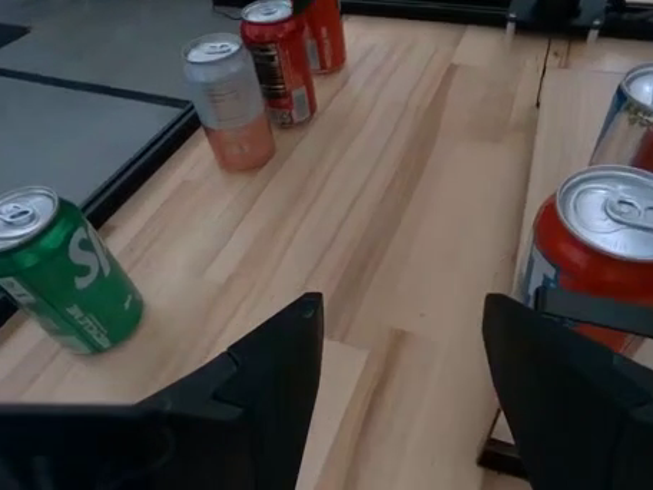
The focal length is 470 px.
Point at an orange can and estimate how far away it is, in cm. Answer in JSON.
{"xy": [325, 43], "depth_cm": 57.8}
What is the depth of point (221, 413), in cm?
5.6
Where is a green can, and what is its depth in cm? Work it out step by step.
Pixel: (42, 258)
Opposite edges: (23, 308), (92, 227)
Apparent size = sqrt((92 - 23)^2 + (308 - 227)^2) = 106 px
Real size: about 6.5 cm
Distance = focal length * real size / apparent size = 470 * 6.5 / 106 = 28.8 cm
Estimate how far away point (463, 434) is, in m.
0.294
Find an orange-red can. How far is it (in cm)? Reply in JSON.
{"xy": [615, 251], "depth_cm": 17.6}
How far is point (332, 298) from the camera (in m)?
0.371
